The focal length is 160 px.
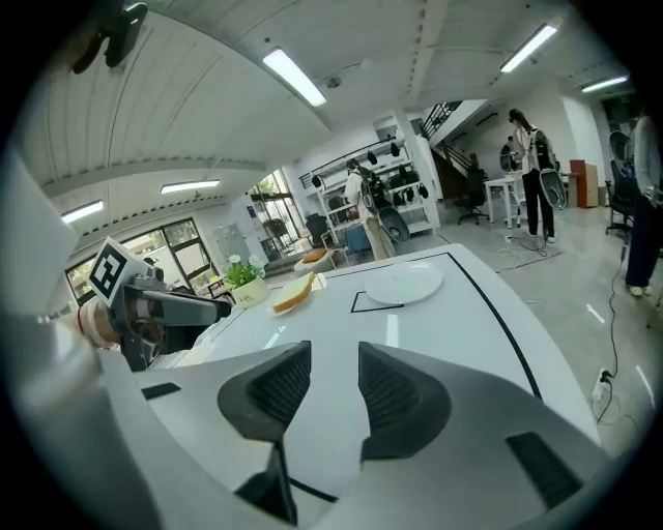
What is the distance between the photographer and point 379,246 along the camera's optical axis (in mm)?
1874

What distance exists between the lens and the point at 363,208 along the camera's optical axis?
5.728ft

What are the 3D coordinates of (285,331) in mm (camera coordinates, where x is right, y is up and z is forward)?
(-102, -134, 302)

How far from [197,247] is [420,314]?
5168mm

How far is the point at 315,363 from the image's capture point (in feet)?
0.670

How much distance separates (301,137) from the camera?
9.304ft

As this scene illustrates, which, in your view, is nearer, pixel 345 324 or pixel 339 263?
pixel 345 324

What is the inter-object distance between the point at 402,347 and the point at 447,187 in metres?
6.170

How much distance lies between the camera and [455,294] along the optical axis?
0.215 metres

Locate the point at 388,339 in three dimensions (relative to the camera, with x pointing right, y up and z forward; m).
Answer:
(0.075, -0.100, 0.198)

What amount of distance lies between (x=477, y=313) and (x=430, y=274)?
0.431ft

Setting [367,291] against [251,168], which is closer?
[367,291]

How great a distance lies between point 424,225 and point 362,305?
132.49 inches

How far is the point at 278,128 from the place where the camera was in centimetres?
222.7

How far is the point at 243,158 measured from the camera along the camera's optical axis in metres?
2.740

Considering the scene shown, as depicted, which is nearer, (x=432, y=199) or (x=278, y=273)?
(x=432, y=199)

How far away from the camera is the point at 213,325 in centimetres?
46.1
